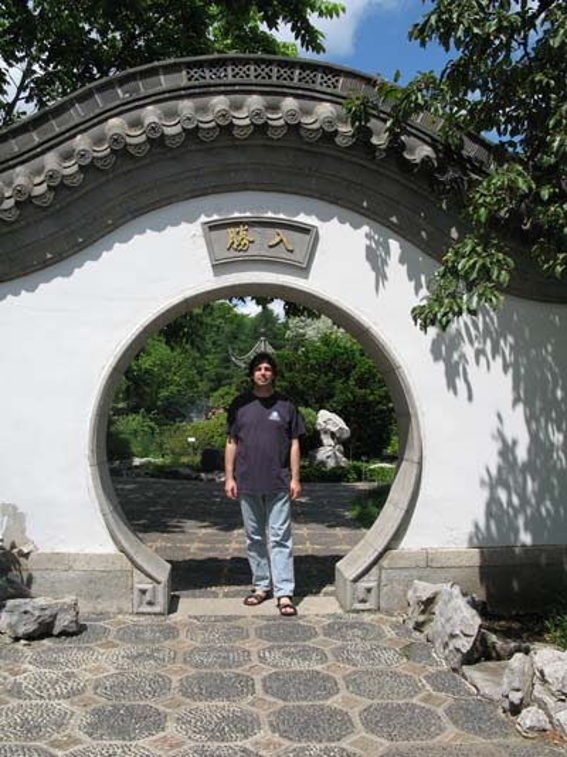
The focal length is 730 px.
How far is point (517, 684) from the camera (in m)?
4.090
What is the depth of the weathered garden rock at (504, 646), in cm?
484.0
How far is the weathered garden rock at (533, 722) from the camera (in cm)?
388.1
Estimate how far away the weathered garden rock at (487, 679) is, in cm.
450.4
